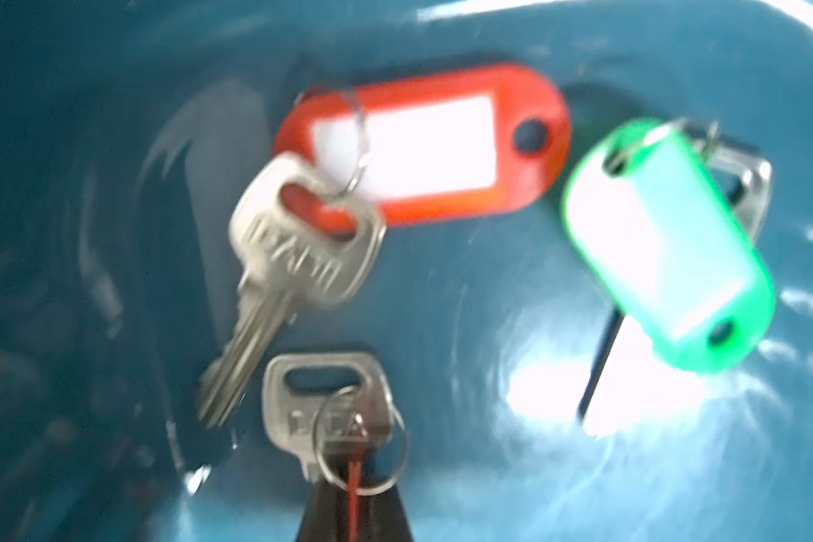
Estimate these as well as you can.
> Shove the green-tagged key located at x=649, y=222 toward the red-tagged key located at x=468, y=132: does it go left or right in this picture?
left
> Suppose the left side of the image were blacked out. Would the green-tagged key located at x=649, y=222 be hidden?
no
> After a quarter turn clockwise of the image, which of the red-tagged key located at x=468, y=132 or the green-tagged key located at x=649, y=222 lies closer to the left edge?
the green-tagged key
